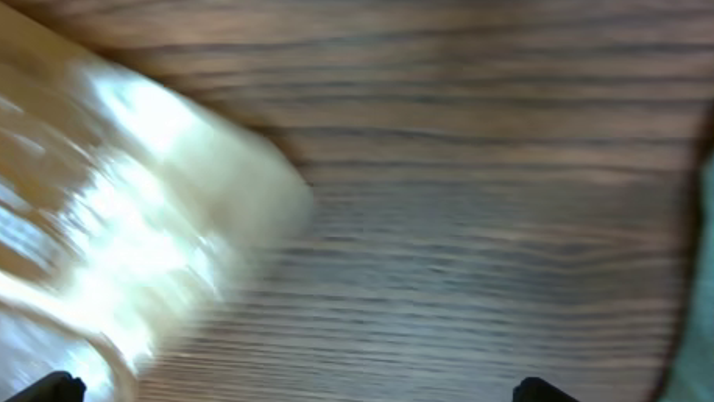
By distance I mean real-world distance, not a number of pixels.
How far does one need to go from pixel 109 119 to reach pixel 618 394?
17.6 cm

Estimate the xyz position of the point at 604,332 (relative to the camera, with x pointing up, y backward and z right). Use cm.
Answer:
(-3.9, -15.3, 7.2)

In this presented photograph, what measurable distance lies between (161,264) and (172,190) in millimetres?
28

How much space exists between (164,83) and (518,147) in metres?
0.098

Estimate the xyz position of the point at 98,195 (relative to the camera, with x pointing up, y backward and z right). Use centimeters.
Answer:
(0.2, -15.6, -8.3)

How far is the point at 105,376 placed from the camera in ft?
0.611

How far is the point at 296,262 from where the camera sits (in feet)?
0.515

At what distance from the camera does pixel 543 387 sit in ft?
0.289

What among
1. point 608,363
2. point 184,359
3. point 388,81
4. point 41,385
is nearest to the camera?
point 41,385

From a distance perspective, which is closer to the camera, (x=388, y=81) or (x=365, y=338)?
(x=388, y=81)

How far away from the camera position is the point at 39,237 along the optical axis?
0.163 m

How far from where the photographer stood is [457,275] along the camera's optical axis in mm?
152

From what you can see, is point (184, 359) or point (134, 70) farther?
point (184, 359)

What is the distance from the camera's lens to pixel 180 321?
0.564ft

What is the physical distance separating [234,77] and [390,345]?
96mm

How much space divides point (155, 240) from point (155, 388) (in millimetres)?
66

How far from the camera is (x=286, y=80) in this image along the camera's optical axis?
136 mm

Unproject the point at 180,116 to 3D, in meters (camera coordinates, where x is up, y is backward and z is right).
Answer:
(0.025, -0.143, -0.051)

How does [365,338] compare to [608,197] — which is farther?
[365,338]

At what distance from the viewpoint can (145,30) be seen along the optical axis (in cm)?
13.5

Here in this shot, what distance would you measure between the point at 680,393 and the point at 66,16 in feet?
0.673

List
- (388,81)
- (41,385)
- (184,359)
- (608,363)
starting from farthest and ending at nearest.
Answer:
1. (184,359)
2. (608,363)
3. (388,81)
4. (41,385)

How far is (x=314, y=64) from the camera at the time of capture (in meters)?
0.134
